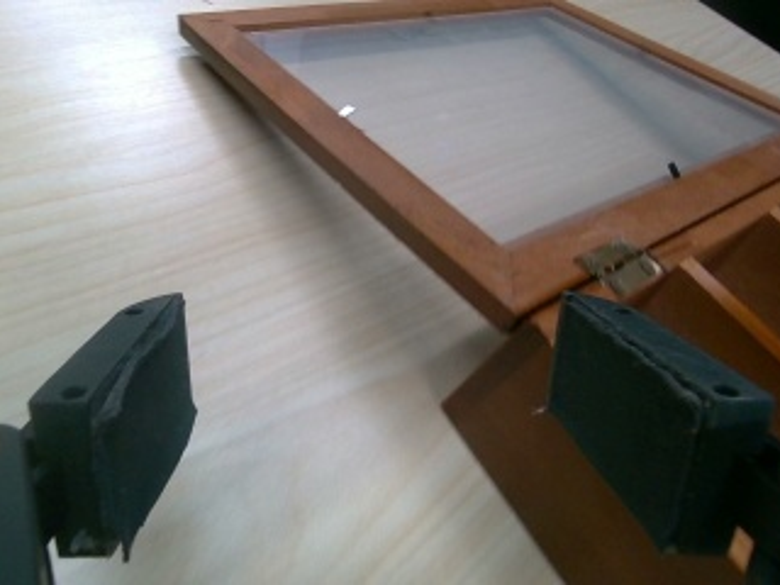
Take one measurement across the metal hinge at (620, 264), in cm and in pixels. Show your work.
Actual span ≈ 1.6 cm
Endpoints: (602, 246), (642, 286)
Span in the image = sqrt((642 - 602)^2 + (286 - 246)^2) = 57 px
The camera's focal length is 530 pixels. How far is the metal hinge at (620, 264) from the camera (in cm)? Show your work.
Depth = focal length * actual span / span in the image = 530 * 1.6 / 57 = 14.9 cm
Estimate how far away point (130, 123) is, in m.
0.20
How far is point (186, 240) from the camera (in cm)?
17.6
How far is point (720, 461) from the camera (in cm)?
6.4
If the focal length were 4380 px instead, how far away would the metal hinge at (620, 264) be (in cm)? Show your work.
Depth = focal length * actual span / span in the image = 4380 * 1.6 / 57 = 122.9 cm
